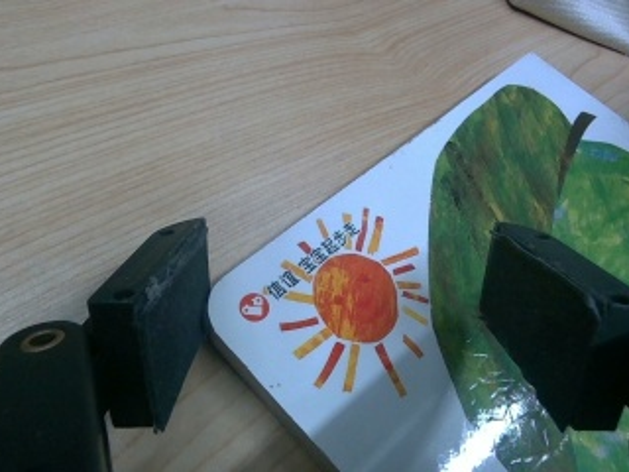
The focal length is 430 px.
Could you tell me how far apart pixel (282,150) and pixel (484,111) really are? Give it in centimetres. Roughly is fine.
Roughly 8 centimetres in a straight line.
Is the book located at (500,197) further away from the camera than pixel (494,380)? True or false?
true
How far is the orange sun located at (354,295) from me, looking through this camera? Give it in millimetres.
It's roughly 104 millimetres from the lens.
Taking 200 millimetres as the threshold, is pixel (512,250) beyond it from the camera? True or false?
false
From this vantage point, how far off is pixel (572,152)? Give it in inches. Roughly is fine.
I'd say 6 inches.
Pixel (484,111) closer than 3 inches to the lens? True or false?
false
